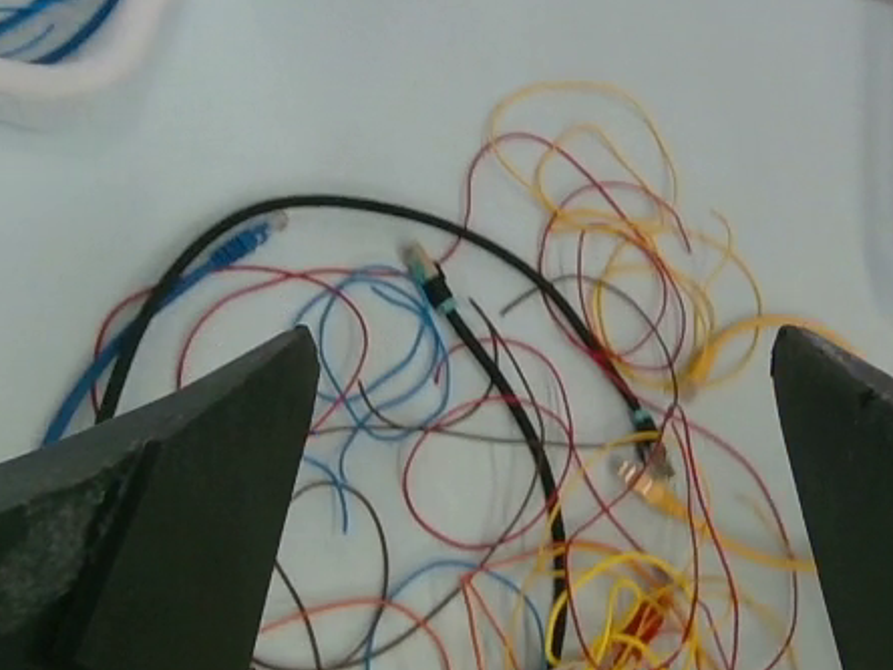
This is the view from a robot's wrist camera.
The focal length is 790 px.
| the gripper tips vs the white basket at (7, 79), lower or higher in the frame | lower |
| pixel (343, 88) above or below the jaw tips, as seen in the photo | above |
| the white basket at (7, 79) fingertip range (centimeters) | 26 |
